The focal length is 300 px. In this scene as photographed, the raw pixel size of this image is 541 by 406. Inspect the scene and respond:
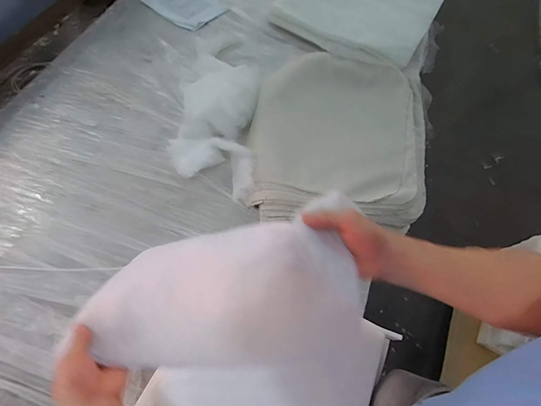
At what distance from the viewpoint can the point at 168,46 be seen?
3.542 ft

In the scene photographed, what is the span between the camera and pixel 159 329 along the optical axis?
436 millimetres

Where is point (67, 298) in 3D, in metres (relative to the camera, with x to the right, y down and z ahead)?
(-0.467, 0.219, 0.695)

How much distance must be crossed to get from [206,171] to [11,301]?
21.44 inches

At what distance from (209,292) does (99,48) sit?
1.067m

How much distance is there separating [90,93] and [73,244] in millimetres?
511

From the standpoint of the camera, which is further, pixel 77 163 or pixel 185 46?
pixel 185 46

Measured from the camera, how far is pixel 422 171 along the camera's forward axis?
0.833 m

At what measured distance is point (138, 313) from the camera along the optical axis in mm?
447

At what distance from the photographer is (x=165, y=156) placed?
0.876 m

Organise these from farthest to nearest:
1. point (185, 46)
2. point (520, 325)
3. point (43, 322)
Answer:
point (185, 46)
point (43, 322)
point (520, 325)

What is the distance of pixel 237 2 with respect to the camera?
3.954 feet

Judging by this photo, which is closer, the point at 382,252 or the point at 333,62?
the point at 382,252

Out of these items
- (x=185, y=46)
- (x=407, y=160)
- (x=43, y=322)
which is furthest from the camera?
(x=185, y=46)

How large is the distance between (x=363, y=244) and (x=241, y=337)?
20.5cm

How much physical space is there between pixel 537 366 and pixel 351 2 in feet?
4.117

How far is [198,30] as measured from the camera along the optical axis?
3.707 ft

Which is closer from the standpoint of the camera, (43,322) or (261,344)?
(261,344)

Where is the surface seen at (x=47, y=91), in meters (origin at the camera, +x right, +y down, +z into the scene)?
(-0.718, -0.361, 0.974)

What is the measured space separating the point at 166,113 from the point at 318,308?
0.799 metres

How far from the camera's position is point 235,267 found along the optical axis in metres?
0.411

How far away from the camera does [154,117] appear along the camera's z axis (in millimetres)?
943

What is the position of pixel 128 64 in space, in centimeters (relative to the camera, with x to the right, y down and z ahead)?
(-48.8, -47.8, 104.0)
